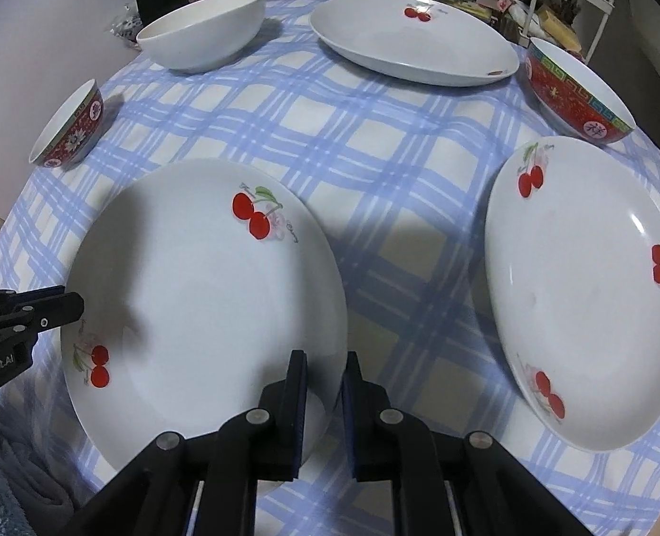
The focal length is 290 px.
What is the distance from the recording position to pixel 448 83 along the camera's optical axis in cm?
16.9

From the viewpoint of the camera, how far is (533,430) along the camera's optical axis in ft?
0.346

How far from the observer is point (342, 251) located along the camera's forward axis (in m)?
0.146

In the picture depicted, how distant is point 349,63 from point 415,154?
4.36 inches

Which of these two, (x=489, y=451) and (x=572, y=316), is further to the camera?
(x=572, y=316)

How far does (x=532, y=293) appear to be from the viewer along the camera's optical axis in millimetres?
130

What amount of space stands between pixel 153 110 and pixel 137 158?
0.200 ft

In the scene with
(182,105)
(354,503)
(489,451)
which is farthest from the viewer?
(182,105)

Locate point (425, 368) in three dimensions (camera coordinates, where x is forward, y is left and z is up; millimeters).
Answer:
(125, -44, -46)

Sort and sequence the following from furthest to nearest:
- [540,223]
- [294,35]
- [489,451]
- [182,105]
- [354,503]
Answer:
[294,35] → [182,105] → [540,223] → [354,503] → [489,451]

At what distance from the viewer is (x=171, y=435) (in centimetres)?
6.2

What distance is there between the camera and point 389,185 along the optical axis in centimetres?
15.4

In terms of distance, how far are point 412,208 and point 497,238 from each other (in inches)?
1.86

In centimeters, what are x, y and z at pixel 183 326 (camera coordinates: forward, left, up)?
(14.8, 8.2, -3.2)

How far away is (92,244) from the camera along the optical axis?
0.472 ft

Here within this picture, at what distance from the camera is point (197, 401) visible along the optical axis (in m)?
0.135

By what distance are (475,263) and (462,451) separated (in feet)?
0.329

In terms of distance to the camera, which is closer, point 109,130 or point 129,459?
point 129,459

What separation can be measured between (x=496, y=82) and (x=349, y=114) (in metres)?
0.137

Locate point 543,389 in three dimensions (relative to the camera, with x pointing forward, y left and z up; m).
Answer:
(0.105, -0.105, -0.057)

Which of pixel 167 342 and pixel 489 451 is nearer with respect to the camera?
pixel 489 451

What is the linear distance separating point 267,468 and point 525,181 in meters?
0.183

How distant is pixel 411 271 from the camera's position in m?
0.139
